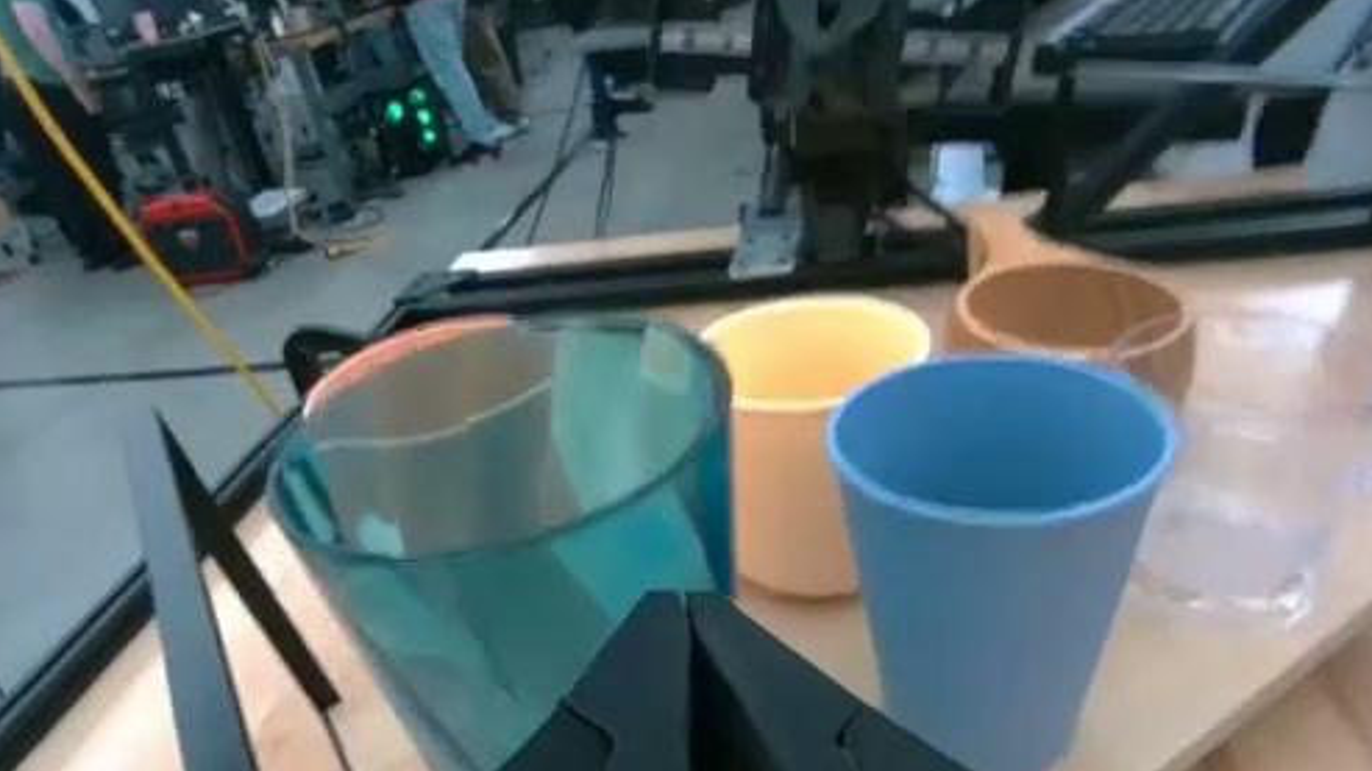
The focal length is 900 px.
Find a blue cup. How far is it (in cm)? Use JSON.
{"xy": [1000, 449], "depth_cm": 26.0}
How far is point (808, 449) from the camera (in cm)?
29.5
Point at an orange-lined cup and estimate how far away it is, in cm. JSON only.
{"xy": [808, 346], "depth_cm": 35.5}
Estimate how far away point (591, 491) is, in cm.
21.3
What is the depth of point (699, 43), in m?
0.473
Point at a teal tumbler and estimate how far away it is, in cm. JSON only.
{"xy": [499, 482], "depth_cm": 21.7}
